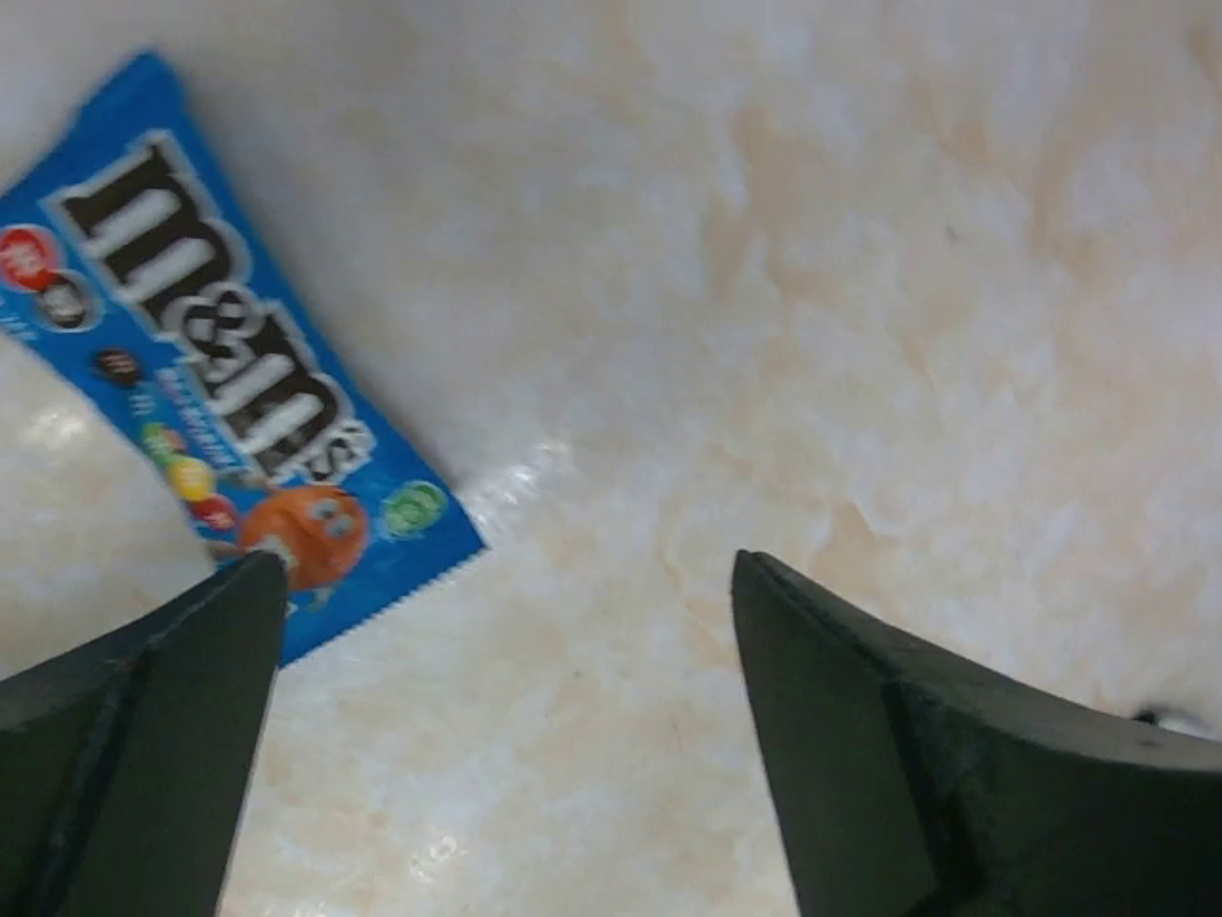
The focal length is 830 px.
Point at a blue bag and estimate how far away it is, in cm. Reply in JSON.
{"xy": [109, 262], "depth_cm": 16.6}
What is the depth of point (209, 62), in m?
0.176
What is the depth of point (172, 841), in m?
0.098
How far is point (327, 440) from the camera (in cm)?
19.2
